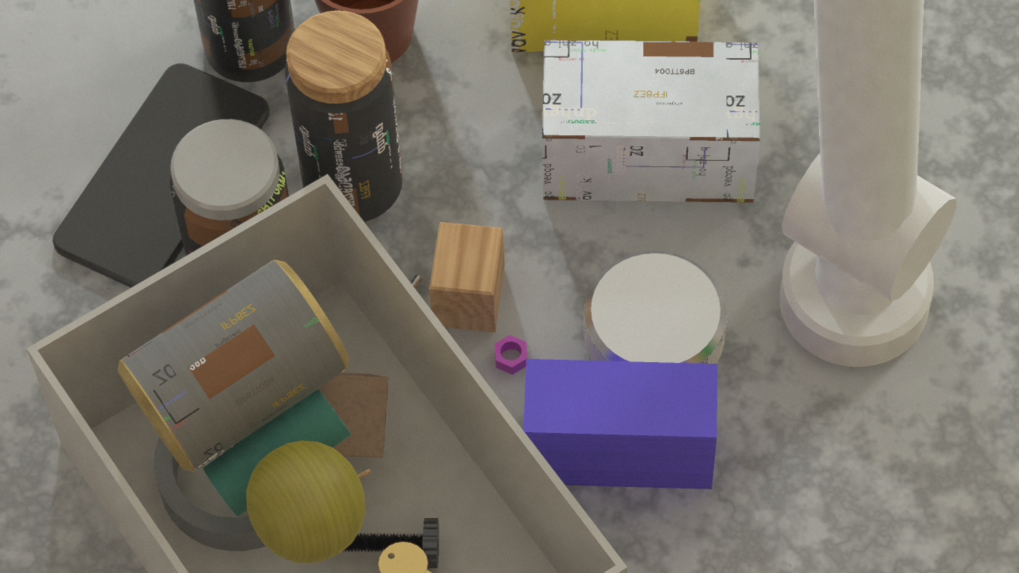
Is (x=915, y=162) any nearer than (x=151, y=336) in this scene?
Yes

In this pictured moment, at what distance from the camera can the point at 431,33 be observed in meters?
1.843

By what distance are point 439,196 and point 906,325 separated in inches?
11.96

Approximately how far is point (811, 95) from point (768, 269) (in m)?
0.131

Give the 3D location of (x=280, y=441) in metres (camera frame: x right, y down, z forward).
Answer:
(-0.128, 0.086, 1.592)

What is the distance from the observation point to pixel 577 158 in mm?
1736

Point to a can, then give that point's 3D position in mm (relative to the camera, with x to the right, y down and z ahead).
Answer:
[234, 364], at (-150, 43, 1552)

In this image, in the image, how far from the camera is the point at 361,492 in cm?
155.9

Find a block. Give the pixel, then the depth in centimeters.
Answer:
[467, 276], 169.8 centimeters

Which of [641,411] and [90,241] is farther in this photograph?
[90,241]

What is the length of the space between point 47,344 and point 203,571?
16.6 centimetres

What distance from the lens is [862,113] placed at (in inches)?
57.37

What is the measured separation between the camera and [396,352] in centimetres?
171.9

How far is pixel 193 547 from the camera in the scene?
5.469 ft

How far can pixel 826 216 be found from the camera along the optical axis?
1622mm

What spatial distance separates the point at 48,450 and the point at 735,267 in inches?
16.96

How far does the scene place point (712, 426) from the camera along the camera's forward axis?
63.95 inches

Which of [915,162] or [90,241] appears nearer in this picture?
[915,162]

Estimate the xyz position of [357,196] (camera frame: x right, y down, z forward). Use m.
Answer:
(-0.092, -0.055, 1.741)
